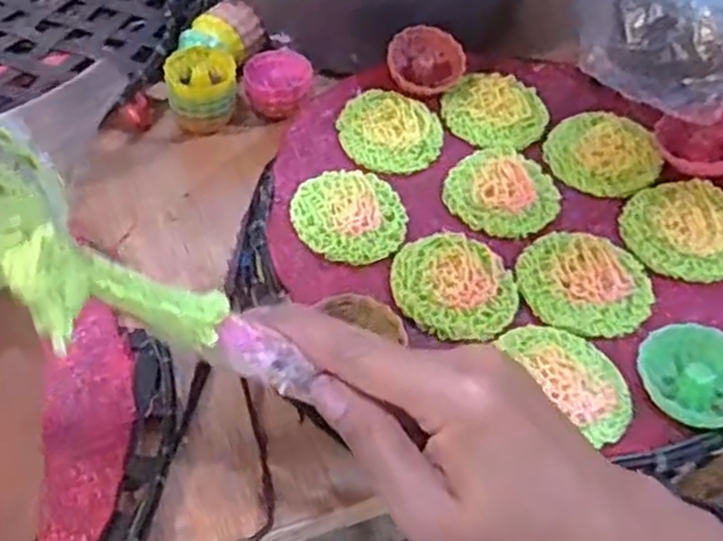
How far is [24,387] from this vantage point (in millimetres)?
254

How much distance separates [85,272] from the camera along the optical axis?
22.4cm

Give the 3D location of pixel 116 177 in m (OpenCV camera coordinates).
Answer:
(-0.219, -0.083, 0.630)

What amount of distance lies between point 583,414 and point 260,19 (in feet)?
1.50

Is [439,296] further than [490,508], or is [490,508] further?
[439,296]

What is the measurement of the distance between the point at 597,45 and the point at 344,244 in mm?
233

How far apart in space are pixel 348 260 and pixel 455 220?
88mm

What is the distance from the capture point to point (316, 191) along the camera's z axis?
0.53m

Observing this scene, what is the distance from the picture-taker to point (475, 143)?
582 mm

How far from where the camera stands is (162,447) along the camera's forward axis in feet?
1.58

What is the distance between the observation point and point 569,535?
0.26 m

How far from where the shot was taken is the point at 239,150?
2.139ft

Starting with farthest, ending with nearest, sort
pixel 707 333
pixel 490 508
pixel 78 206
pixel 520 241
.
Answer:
pixel 78 206 → pixel 520 241 → pixel 707 333 → pixel 490 508

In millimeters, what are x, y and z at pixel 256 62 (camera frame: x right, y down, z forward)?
(-100, -198, 678)

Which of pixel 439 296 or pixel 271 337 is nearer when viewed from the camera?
pixel 271 337

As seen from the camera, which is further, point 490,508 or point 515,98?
point 515,98

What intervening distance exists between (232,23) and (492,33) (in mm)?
286

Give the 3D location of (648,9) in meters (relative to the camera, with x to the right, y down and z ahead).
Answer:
(0.195, -0.183, 0.528)

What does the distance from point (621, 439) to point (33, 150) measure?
0.35 m

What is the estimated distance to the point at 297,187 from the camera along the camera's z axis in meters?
0.54

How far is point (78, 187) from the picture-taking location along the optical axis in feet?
2.02

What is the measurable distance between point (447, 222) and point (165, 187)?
24.9 centimetres

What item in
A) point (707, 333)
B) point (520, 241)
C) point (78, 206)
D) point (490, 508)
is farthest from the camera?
point (78, 206)
